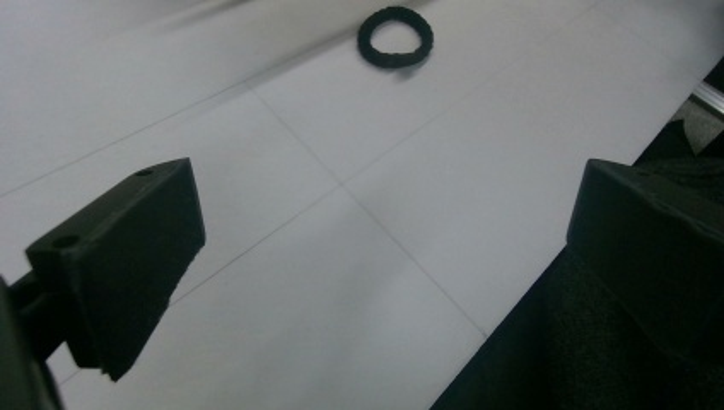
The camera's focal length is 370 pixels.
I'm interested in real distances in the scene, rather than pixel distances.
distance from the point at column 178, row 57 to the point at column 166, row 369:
18.0 centimetres
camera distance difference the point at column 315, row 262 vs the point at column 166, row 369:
3.2 centimetres
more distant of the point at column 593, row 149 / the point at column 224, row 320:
the point at column 593, row 149
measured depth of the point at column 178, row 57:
22.7 centimetres
